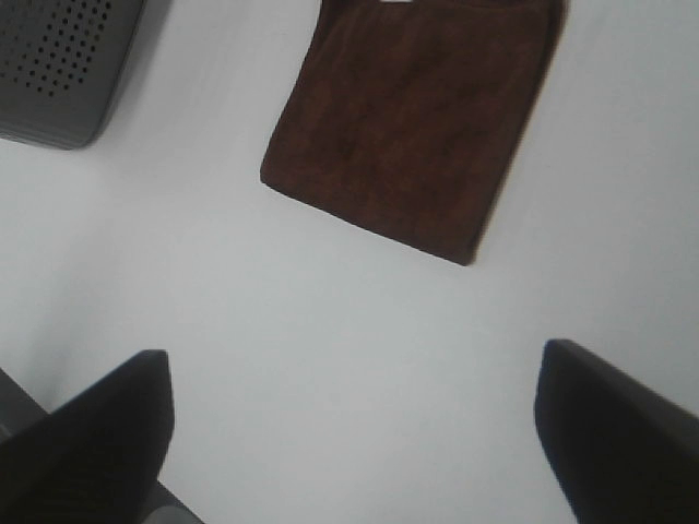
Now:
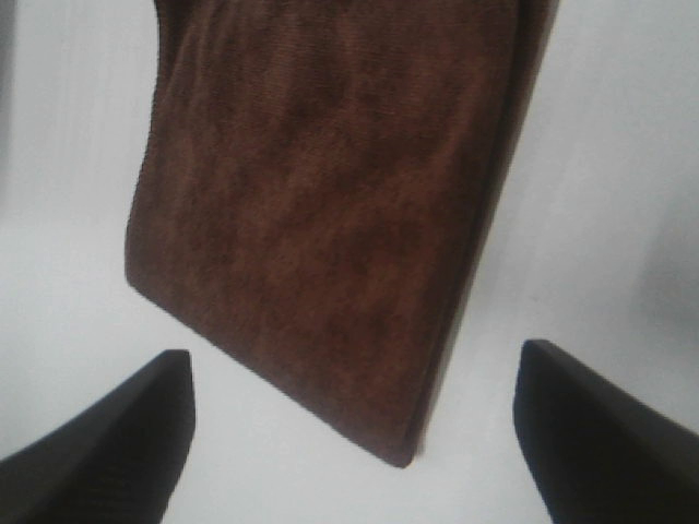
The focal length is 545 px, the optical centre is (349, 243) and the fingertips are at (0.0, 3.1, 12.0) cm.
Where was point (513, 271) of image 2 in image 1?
[538, 151]
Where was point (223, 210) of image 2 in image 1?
[350, 126]
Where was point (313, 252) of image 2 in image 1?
[415, 147]
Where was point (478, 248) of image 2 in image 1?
[520, 140]
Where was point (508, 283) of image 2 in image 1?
[535, 158]
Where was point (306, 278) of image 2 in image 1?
[408, 162]
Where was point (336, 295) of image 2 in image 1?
[429, 169]
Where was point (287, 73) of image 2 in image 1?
[409, 48]
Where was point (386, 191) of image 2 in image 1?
[468, 110]
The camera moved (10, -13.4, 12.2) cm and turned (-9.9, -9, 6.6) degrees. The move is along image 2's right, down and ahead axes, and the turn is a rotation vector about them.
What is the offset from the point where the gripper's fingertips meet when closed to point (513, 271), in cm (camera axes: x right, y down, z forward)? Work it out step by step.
In image 1: (538, 151)
Lens distortion: small
Corrected for the turn = (538, 151) rotated by (9.9, 9, -6.6) degrees = (634, 10)
Parallax in y = 10 − 271 = -261 px
Pixels from centre = 10 − 243 = -233 px
Depth = (focal length × move down − pixels from centre × move ahead) / parallax = (545 × (-13.4) − (-233) × 12.2) / (-261) = (-7303 − (-2842.6)) / (-261) = -4460.4 / (-261) = 17.1 cm
Right of the camera = (x − centre x) × depth / focal length = (513 − 349) × 17.1 / 545 = 5.1 cm
Down from the camera = (y − centre y) × depth / focal length = (271 − 243) × 17.1 / 545 = 0.9 cm
From the fingertips = (right, down, depth) − fingertips = (5.1, 0.9, 17.1) − (0.0, 3.1, 12.0) = (5.1, -2.2, 5.1) cm
Between the fingers? no
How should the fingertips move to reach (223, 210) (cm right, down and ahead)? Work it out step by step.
In image 1: (350, 126)
Lens distortion: small
Corrected for the turn = (350, 126) rotated by (9.9, 9, -6.6) degrees = (419, 16)
Parallax in x = 419 − 223 = 196 px
Pixels from centre = 419 − 349 = 70 px
Depth = (focal length × move right − pixels from centre × move ahead) / parallax = (545 × 10 − 70 × 12.2) / 196 = (5450 − 854) / 196 = 4596 / 196 = 23.4 cm
Right of the camera = (x − centre x) × depth / focal length = (223 − 349) × 23.4 / 545 = -5.4 cm
Down from the camera = (y − centre y) × depth / focal length = (210 − 243) × 23.4 / 545 = -1.4 cm
From the fingertips = (right, down, depth) − fingertips = (-5.4, -1.4, 23.4) − (0.0, 3.1, 12.0) = (-5.4, -4.5, 11.4) cm
Between the fingers? no
